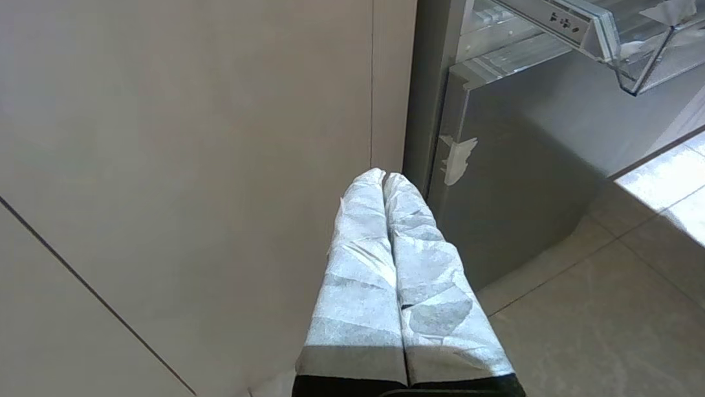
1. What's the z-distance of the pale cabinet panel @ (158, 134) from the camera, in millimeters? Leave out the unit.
486
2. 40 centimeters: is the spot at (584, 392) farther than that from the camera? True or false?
True
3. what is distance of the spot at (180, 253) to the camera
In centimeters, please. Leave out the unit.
63.6
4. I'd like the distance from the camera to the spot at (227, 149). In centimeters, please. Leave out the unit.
54.9
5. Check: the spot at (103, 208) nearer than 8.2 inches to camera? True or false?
False
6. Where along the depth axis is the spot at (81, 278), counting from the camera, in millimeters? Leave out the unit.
581
